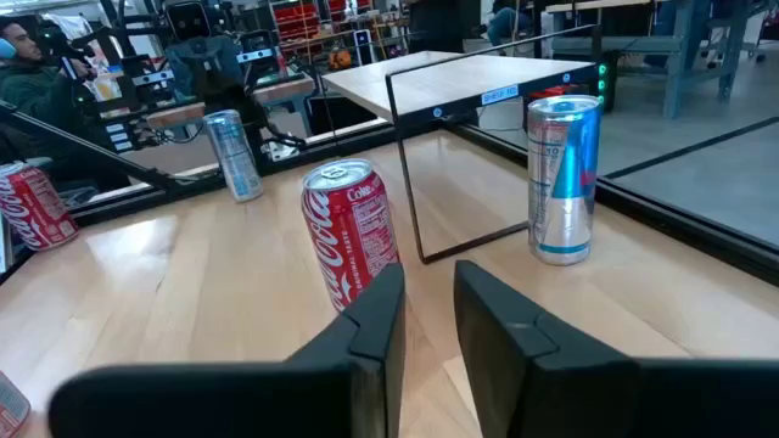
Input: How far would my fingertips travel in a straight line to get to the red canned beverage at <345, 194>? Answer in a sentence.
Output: The red canned beverage at <345, 194> is located 0.171 m from the end effector's fingertips.
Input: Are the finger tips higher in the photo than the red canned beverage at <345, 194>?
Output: No.
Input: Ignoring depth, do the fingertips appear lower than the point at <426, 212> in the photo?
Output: Yes.
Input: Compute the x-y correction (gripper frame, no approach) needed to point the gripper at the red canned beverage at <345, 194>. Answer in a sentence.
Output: To center the red canned beverage at <345, 194> on the tool axis, the gripper moves 0.042 m left and 0.023 m down.
